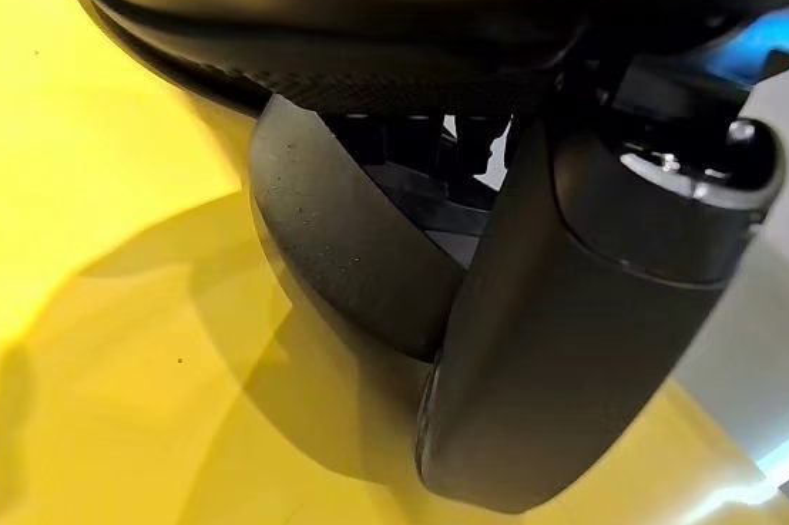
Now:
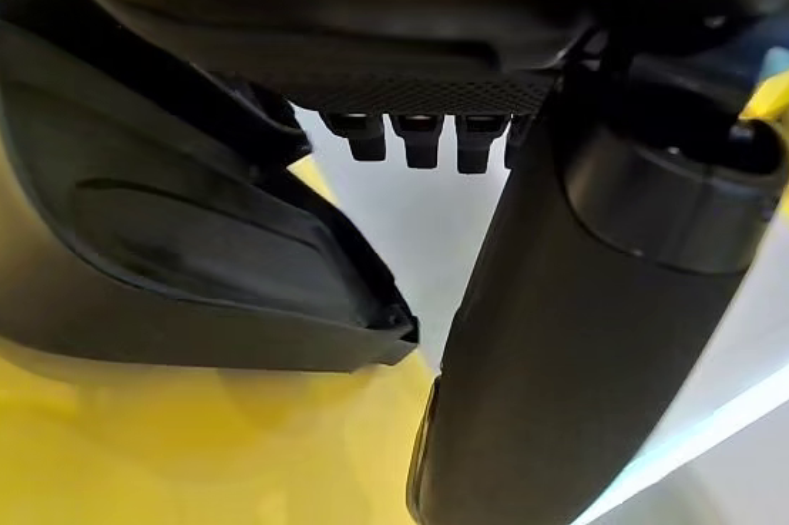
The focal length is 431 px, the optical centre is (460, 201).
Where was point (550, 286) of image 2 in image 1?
on the gripper
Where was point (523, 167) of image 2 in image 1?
on the gripper
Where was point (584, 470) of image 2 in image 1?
on the gripper
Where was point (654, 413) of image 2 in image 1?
on the gripper
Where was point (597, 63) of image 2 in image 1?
on the gripper
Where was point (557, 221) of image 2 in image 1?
on the gripper
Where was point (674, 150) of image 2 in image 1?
on the gripper
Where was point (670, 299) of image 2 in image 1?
on the gripper
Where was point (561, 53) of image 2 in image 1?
on the gripper
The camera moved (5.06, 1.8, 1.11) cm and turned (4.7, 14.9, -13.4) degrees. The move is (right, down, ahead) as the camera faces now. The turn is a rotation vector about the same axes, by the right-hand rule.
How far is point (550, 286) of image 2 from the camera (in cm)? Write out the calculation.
Same point in image 1: it moves with the camera, so can't triangulate
Estimated depth ≈ 6.5 cm
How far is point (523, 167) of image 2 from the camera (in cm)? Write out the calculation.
Same point in image 1: it moves with the camera, so can't triangulate
Estimated depth ≈ 6.7 cm
